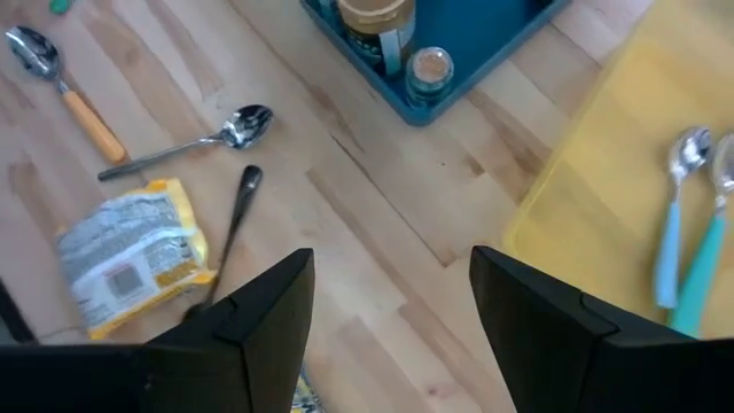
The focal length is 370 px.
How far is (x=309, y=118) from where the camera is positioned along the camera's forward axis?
37.1 centimetres

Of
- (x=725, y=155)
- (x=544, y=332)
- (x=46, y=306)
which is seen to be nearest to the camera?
(x=544, y=332)

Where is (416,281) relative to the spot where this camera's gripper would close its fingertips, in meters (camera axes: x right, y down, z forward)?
(0.036, 0.052, 0.231)

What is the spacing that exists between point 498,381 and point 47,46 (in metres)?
0.573

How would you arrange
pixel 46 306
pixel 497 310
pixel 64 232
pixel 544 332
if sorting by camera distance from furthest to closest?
pixel 46 306 → pixel 64 232 → pixel 497 310 → pixel 544 332

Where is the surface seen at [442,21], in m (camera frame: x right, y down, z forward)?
(0.076, -0.179, 0.365)

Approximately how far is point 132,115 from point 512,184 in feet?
1.291

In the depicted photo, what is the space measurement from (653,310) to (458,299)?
161 mm

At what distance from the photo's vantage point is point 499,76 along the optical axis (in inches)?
13.93

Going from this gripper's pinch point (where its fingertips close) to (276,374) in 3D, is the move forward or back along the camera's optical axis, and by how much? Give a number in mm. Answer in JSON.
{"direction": "back", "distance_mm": 34}

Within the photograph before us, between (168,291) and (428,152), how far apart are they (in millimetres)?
271

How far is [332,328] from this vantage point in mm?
343

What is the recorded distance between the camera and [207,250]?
1.167 feet

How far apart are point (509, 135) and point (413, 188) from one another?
102 millimetres

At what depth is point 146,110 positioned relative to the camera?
393 mm

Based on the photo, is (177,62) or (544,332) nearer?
(544,332)

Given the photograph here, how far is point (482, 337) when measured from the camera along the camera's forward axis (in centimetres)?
32.8

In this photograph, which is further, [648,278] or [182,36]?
[182,36]

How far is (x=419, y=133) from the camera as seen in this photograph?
356mm

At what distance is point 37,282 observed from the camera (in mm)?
383

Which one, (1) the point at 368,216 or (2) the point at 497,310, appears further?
(1) the point at 368,216

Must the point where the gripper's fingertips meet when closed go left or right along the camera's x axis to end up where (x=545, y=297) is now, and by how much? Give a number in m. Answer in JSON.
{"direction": "right", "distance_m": 0.026}

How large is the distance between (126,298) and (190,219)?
88mm

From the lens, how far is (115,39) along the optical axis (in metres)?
0.409

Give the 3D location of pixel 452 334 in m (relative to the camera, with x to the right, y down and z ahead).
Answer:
(0.077, 0.116, 0.331)

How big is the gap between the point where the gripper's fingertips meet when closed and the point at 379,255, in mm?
239

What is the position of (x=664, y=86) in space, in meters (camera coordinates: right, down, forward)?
(0.270, -0.106, 0.333)
